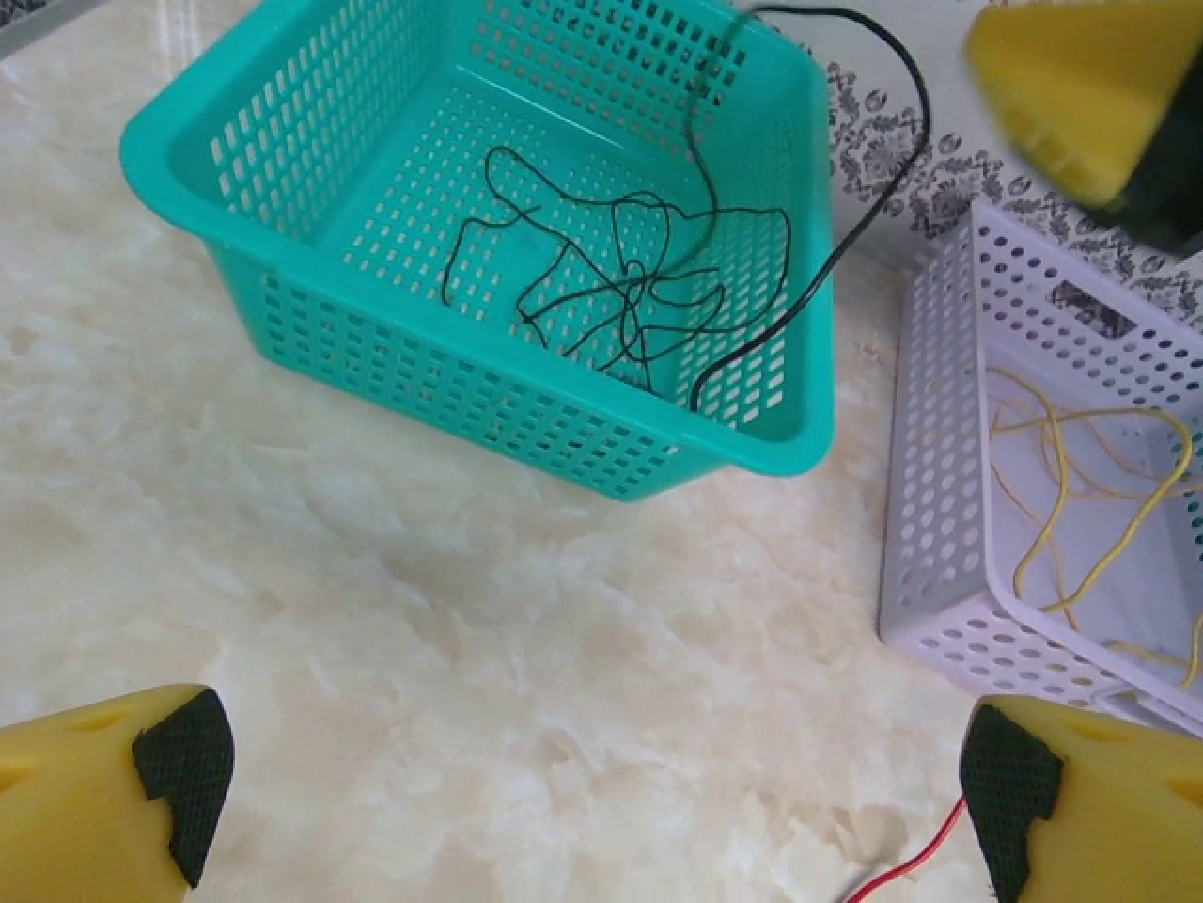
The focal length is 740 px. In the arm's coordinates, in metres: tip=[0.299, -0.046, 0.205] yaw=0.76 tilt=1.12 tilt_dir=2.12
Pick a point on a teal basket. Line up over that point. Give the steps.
Teal basket: pixel (328, 142)
Where the gripper would land: (352, 881)
Error right in the picture ≈ -0.078 m
Error up in the picture ≈ 0.301 m
Picture right, in the arm's axes = (cos(yaw), sin(yaw)) = (cos(0.76), sin(0.76)) = (0.725, 0.689)
Picture up, in the arm's axes = (-sin(yaw), cos(yaw)) = (-0.689, 0.725)
Move = error right × picture right + error up × picture up = -0.078 × (0.725, 0.689) + 0.301 × (-0.689, 0.725) = (-0.264, 0.164) m
Target = tip + move = (0.299, -0.046) + (-0.264, 0.164) = (0.035, 0.118) m
Length of the move = √((-0.264)² + 0.164²) = 0.311 m
Lined up before moving (within 0.02 m)? 0.311 ≥ 0.02, so no
